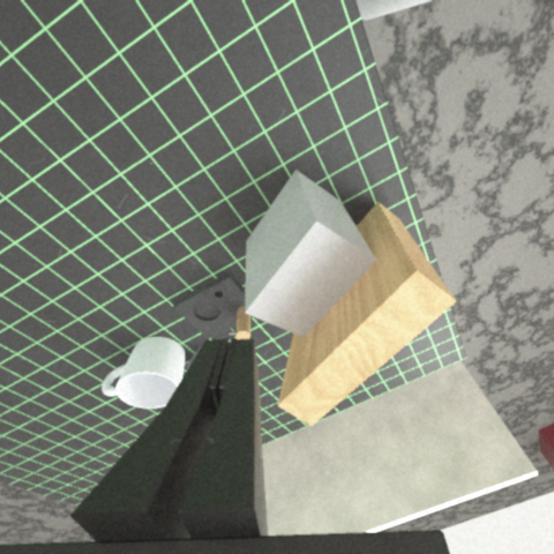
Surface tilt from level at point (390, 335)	17°
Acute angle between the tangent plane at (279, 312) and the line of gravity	90°
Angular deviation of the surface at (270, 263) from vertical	0°
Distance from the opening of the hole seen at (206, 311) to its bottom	0.3 inches
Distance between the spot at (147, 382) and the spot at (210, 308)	6.2 inches
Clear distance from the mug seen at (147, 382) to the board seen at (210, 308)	1.8 inches
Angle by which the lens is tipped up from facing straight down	35°
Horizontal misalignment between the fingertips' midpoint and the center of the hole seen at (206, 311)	8.3 inches
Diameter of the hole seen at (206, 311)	1.3 inches
